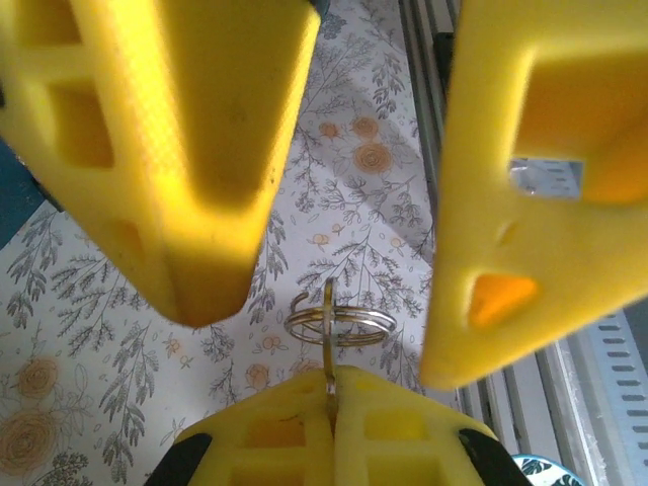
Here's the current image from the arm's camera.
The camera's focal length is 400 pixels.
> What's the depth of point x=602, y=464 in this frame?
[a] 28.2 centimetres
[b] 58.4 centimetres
a
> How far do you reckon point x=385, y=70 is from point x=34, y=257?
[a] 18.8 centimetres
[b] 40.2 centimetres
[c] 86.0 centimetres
b
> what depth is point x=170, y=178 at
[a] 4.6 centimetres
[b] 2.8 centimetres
a
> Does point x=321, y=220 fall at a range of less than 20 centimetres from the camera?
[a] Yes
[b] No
b
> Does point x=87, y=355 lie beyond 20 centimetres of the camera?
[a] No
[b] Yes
b
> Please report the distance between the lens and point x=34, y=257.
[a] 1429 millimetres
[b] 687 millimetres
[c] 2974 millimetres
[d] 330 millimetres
d
